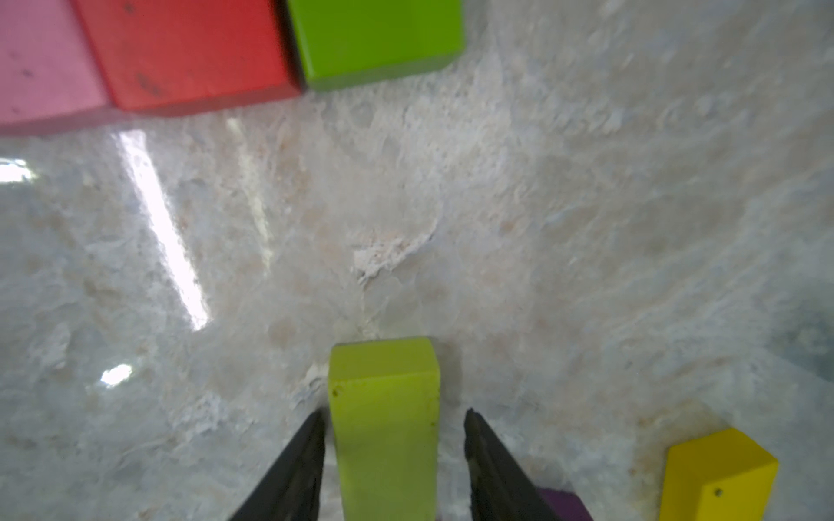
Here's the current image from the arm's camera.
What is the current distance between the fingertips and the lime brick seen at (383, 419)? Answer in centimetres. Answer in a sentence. The gap from the gripper tips to the lime brick seen at (383, 419) is around 1.8 centimetres.
